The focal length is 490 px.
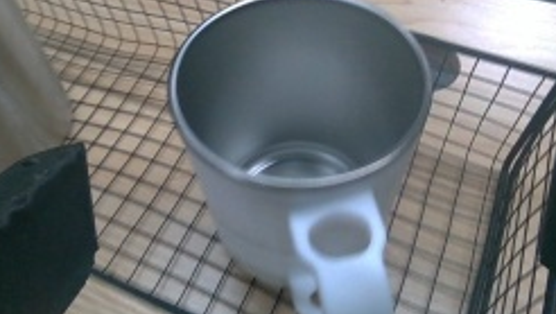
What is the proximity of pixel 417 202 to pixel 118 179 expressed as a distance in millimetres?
156

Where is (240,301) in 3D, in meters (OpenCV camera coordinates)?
(-0.017, 0.065, 0.225)

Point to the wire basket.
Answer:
(516, 159)

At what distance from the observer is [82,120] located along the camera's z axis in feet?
0.938

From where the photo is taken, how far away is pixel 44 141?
0.855 feet

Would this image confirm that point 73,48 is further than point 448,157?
Yes

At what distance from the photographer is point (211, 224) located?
24.6 centimetres

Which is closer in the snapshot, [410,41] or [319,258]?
[319,258]

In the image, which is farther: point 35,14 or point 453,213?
point 35,14

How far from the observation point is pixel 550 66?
29.6 cm

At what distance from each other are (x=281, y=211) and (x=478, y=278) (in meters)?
0.125

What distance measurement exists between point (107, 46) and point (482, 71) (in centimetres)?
23.9

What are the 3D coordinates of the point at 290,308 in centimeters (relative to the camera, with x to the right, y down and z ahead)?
(0.6, 6.8, 22.2)

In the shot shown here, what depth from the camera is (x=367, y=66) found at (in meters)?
0.200

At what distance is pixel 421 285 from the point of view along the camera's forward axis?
22.5cm

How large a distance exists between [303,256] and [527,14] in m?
0.272

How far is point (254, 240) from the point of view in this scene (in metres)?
0.173

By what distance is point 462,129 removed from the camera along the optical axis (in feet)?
0.894
